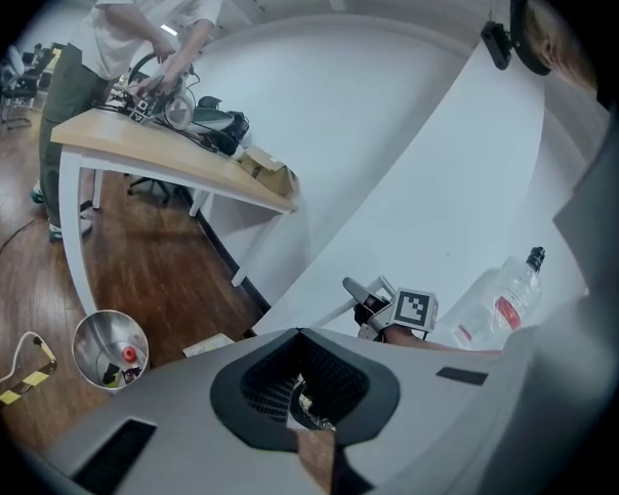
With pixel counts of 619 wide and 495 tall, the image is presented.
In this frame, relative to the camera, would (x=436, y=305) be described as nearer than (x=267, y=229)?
Yes

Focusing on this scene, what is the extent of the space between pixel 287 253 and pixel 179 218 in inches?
44.58

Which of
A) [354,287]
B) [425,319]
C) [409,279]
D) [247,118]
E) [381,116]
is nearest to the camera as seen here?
[425,319]

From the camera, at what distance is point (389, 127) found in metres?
0.699

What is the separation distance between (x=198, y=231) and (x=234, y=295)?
741mm

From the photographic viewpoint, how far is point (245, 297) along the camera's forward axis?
42.13 inches

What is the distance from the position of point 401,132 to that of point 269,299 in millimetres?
1350

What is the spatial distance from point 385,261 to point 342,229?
8.16 inches

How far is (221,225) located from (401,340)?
1392 mm

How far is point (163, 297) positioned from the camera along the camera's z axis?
636mm

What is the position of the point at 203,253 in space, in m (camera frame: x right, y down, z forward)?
(-0.860, 0.051, 1.103)

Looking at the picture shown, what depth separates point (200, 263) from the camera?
39.61 inches

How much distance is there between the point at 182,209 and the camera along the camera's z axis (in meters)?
1.296

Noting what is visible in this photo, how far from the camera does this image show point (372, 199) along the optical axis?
0.557 meters

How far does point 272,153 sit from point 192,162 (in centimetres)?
76.1

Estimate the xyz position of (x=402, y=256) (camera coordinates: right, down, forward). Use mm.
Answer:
(343, 34, 528)

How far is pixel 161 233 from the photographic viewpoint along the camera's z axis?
2.999ft

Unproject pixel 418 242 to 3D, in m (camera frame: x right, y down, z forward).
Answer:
(0.399, -0.019, 0.504)

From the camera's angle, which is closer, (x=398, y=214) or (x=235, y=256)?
(x=398, y=214)

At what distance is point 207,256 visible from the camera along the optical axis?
1.111 metres

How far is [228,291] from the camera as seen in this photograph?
3.301ft

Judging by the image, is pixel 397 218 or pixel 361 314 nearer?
pixel 361 314

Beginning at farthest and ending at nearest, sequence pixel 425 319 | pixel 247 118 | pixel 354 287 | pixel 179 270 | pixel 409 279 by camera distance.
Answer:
pixel 247 118 > pixel 179 270 > pixel 409 279 > pixel 354 287 > pixel 425 319
